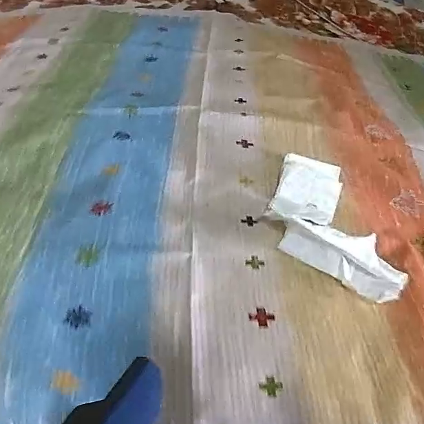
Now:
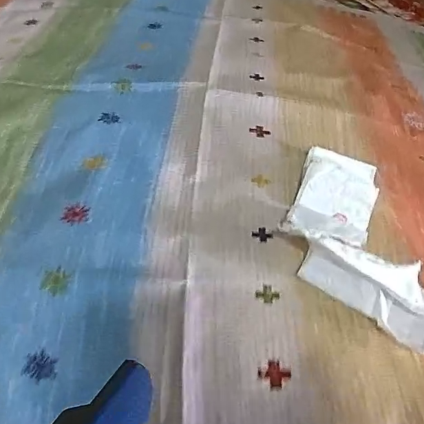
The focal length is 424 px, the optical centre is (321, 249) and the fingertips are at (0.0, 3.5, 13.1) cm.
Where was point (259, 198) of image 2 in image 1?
[245, 194]
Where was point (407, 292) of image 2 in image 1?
[365, 259]
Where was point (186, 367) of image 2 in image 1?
[193, 313]
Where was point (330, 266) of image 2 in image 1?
[303, 240]
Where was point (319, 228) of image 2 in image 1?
[294, 212]
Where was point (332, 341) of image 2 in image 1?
[306, 294]
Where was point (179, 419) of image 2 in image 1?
[189, 349]
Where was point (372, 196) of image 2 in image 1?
[337, 190]
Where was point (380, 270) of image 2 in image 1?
[342, 241]
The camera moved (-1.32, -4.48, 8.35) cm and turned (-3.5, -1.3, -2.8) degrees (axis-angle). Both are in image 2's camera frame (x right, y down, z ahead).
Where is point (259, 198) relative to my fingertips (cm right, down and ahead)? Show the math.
In image 1: (245, 194)
Lens distortion: small
Without the rotation = (245, 194) rotated by (3.5, 1.3, 2.8) degrees = (258, 164)
Parallax in y = 164 − 198 = -34 px
Pixels from centre = 164 − 249 = -85 px
Depth = (focal length × move down − pixels from centre × move ahead) ÷ parallax = (424 × (-4.48) − (-85) × 8.35) ÷ (-34) = (-1899.52 − (-709.75)) ÷ (-34) = -1189.77 ÷ (-34) = 35.0 cm
Right of the camera = (x − centre x) × depth ÷ focal length = (259 − 321) × 35.0 ÷ 424 = -5.1 cm
Down from the camera = (y − centre y) × depth ÷ focal length = (198 − 249) × 35.0 ÷ 424 = -4.2 cm
Offset = (right, down, depth) − fingertips = (-5.1, -4.2, 35.0) − (0.0, 3.5, 13.1) = (-5.1, -7.7, 21.9) cm
Between the fingers? no
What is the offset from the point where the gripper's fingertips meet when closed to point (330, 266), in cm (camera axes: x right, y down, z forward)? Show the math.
In image 1: (303, 240)
Lens distortion: small
Without the rotation = (303, 240) rotated by (3.5, 1.3, 2.8) degrees = (314, 213)
Parallax in y = 213 − 266 = -53 px
Pixels from centre = 213 − 249 = -36 px
Depth = (focal length × move down − pixels from centre × move ahead) ÷ parallax = (424 × (-4.48) − (-36) × 8.35) ÷ (-53) = (-1899.52 − (-300.6)) ÷ (-53) = -1598.92 ÷ (-53) = 30.2 cm
Right of the camera = (x − centre x) × depth ÷ focal length = (330 − 321) × 30.2 ÷ 424 = 0.6 cm
Down from the camera = (y − centre y) × depth ÷ focal length = (266 − 249) × 30.2 ÷ 424 = 1.2 cm
Offset = (right, down, depth) − fingertips = (0.6, 1.2, 30.2) − (0.0, 3.5, 13.1) = (0.6, -2.3, 17.1) cm
Between the fingers? no
